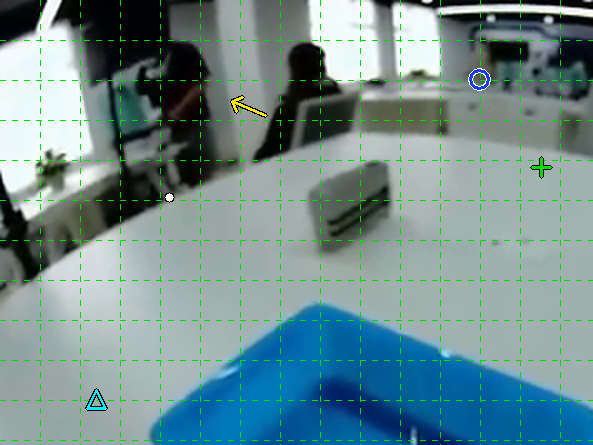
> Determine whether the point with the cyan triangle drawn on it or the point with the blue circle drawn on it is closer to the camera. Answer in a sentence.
The point with the cyan triangle drawn on it is closer to the camera.
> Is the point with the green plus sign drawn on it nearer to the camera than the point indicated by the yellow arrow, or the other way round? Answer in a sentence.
The point with the green plus sign drawn on it sits closer.
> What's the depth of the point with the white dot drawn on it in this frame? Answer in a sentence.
I'd say 231.1 centimetres.
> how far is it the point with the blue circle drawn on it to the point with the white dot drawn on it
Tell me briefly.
439.6 centimetres or so.
